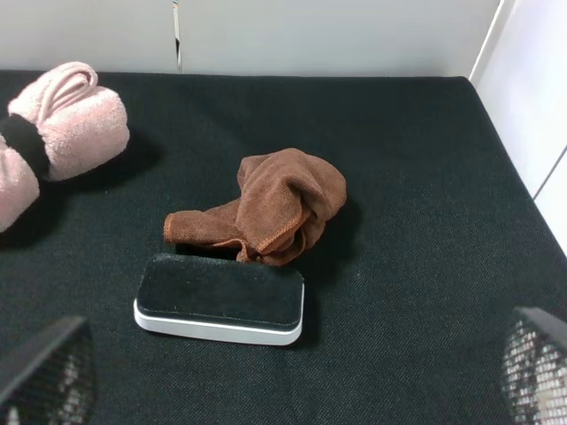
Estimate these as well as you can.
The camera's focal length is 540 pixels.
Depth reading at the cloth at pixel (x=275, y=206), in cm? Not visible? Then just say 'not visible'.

41.4cm.

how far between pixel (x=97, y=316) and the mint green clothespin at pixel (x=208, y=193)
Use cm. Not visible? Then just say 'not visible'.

not visible

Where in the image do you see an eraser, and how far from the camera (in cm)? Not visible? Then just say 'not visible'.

(x=220, y=298), 40.9cm

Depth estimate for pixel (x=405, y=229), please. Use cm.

51.9cm.

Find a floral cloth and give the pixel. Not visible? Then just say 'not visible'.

not visible

